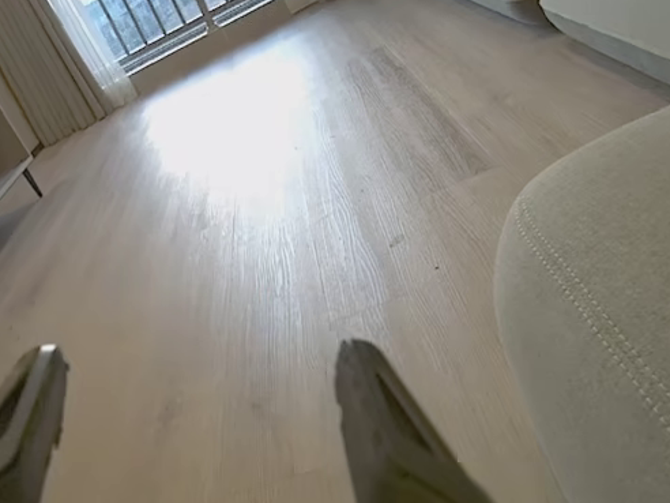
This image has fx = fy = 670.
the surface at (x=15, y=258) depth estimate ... 1.99 m
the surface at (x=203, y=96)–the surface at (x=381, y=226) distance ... 1.77 m
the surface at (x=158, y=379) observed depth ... 1.12 m
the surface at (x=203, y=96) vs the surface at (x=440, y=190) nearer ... the surface at (x=440, y=190)
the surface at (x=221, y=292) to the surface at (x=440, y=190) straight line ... 0.45 m
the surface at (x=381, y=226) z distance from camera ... 1.27 m
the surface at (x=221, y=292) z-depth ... 1.30 m
